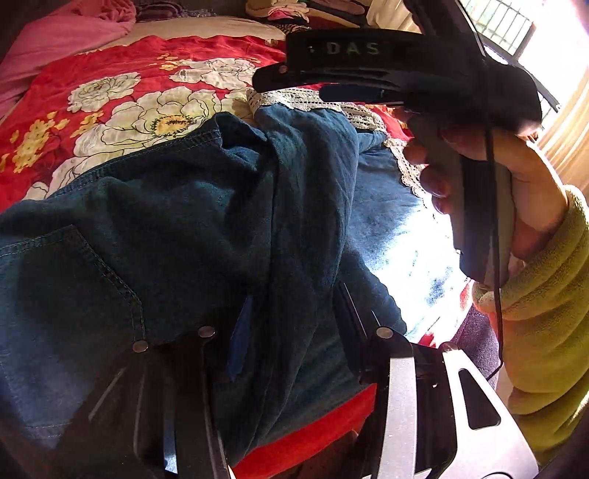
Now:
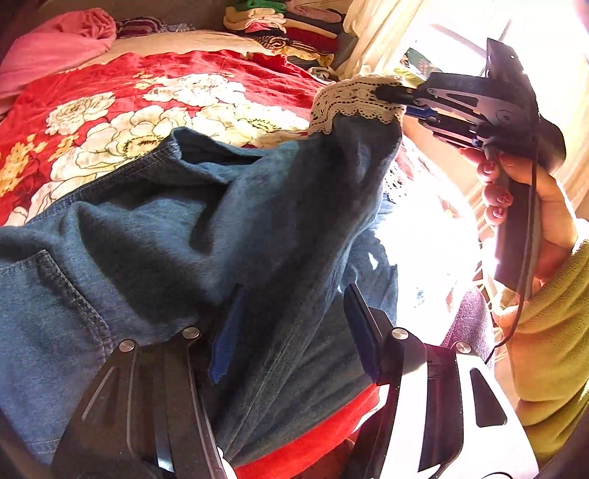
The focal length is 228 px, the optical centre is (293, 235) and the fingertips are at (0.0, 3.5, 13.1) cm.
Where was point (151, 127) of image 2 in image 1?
[179, 107]
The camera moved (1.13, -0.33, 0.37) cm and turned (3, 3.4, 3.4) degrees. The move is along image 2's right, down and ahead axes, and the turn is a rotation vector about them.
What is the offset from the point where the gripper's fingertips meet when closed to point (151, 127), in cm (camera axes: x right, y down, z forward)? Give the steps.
Match in image 1: (179, 107)
Lens distortion: too large to triangulate
Estimated depth ≈ 18.6 cm
Right of the camera ≈ -15.1 cm
Down from the camera ≈ -11.4 cm
Offset = (right, down, depth) − fingertips = (-15.1, -11.4, 18.6) − (0.0, 3.5, 13.1) = (-15.1, -14.9, 5.5) cm
Is that point where the fingertips would close? no
